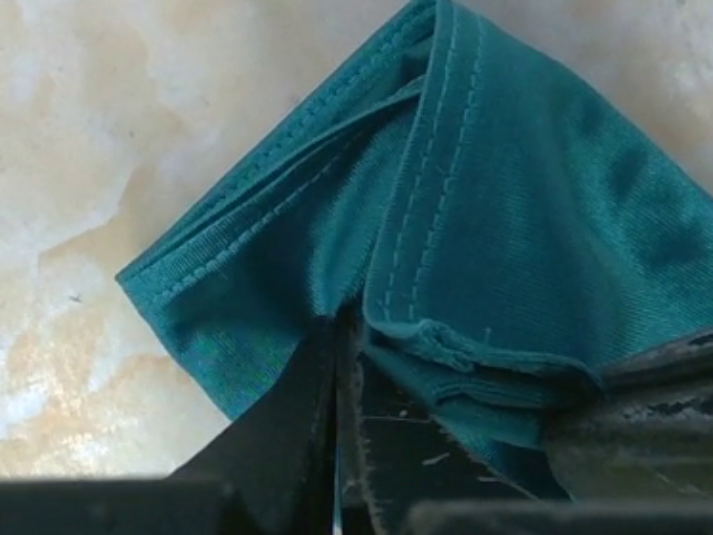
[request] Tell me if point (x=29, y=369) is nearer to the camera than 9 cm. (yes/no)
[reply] no
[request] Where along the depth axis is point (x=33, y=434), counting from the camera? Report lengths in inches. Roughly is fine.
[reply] Maybe 6 in.
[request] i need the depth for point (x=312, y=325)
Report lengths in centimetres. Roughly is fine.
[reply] Roughly 15 cm from the viewpoint.
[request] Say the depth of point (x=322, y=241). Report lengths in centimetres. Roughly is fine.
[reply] Maybe 15 cm.
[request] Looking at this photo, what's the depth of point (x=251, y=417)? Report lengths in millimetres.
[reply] 98 mm.
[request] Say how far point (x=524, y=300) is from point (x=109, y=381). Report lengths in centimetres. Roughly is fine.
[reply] Around 8 cm, point to point.
